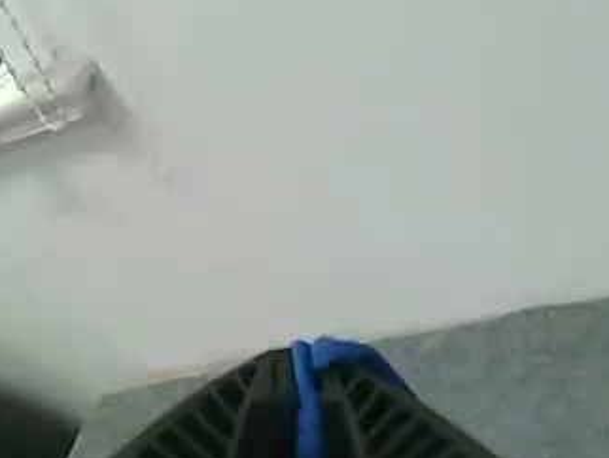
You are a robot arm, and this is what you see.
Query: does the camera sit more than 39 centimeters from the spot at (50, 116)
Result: yes
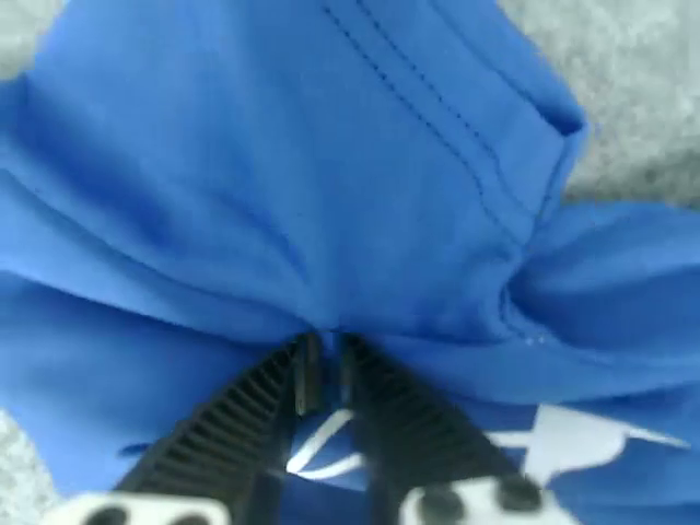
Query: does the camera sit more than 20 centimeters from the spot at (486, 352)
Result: no
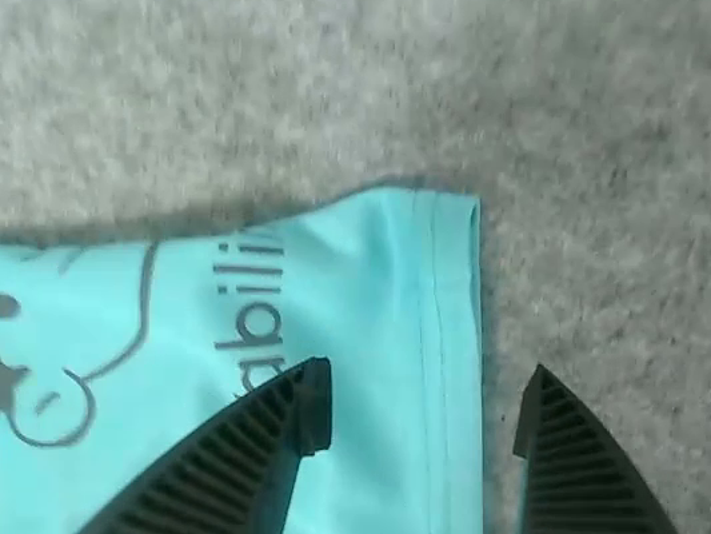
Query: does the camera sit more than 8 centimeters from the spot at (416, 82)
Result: yes
